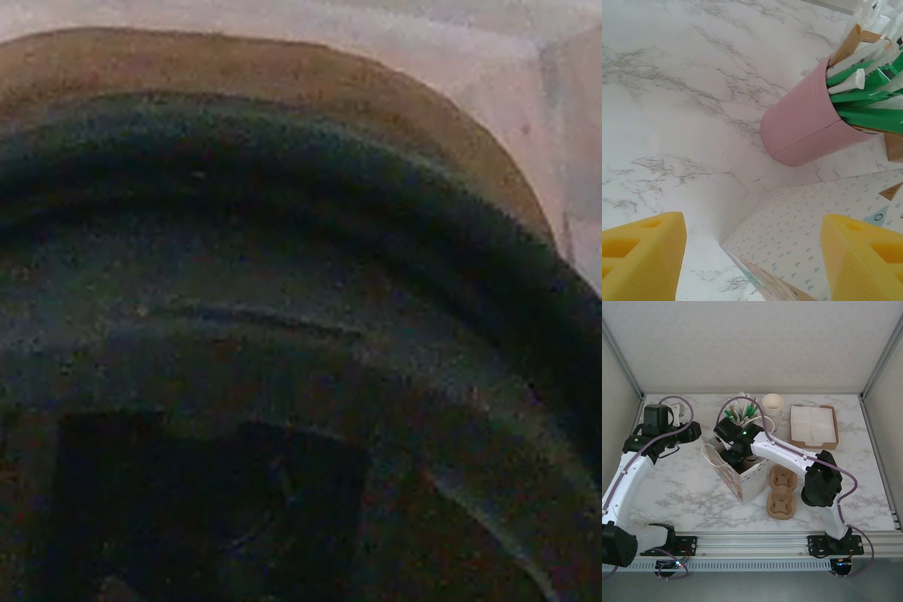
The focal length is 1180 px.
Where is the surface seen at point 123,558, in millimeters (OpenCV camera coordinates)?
(-12, 17, 79)

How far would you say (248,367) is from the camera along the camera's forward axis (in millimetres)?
73

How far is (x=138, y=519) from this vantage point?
78 mm

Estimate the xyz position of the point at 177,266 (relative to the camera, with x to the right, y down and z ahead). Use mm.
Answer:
(-9, -2, 80)

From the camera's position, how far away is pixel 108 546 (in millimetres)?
78

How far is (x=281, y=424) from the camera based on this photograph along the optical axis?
0.074 metres

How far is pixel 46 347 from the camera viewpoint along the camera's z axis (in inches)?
2.82

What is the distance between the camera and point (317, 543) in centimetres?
8.0

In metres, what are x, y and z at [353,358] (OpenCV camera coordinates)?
(0.003, 0.004, 0.074)

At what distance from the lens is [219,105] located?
88 millimetres

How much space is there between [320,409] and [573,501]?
0.061 ft

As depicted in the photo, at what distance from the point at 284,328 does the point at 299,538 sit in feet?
0.050

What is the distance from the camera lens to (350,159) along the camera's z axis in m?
0.089

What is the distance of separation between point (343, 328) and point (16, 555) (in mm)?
26

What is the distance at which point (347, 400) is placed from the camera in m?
0.074
